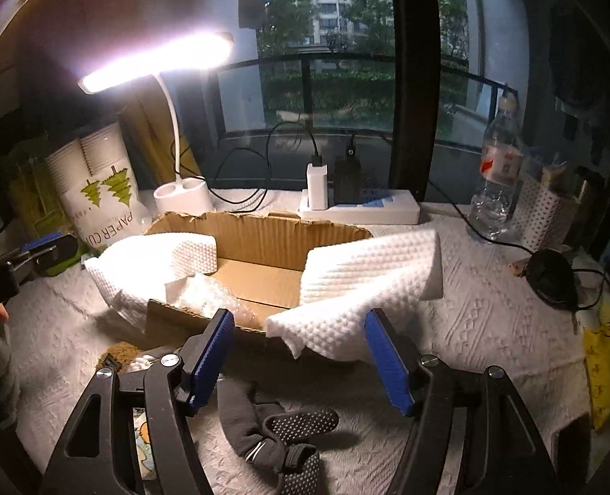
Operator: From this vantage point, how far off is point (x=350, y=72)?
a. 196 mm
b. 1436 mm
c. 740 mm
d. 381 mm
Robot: d
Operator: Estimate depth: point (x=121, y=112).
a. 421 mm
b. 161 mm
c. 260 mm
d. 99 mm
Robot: c
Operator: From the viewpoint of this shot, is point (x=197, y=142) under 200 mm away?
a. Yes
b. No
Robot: b
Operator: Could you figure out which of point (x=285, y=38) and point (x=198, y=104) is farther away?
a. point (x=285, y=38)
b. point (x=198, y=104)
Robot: b
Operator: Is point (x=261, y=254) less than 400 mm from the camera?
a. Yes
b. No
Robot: a
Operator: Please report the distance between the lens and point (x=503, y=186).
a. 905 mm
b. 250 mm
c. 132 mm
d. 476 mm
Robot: b
